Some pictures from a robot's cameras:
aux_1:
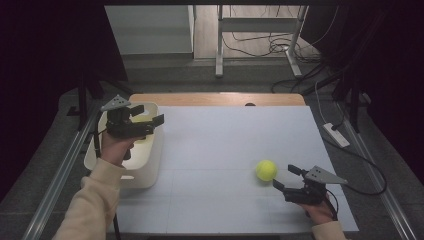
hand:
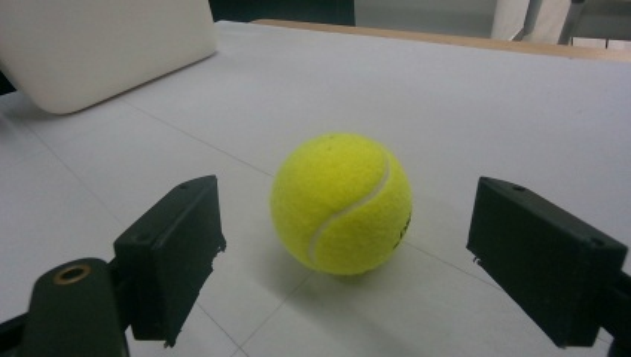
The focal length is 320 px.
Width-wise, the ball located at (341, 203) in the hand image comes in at 2.4 in.
